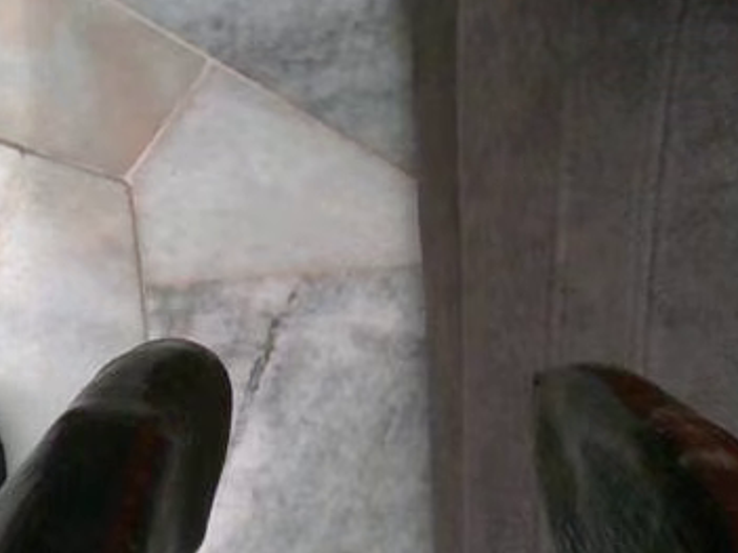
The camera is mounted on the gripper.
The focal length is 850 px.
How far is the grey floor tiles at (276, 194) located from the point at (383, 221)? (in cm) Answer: I get 9.1 centimetres.
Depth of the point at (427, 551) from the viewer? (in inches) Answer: 27.9 inches, roughly.
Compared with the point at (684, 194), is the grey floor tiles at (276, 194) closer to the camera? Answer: No.
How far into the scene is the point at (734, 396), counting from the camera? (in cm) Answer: Maybe 28.5 centimetres.
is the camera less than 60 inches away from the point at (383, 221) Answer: Yes.
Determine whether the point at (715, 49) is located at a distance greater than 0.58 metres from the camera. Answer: No.
